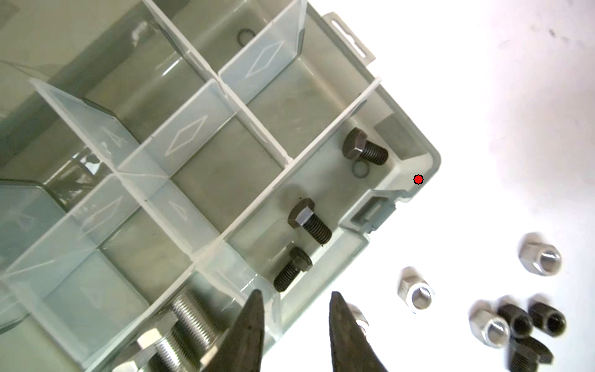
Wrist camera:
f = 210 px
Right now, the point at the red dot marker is 0.102 m from the gripper tips.
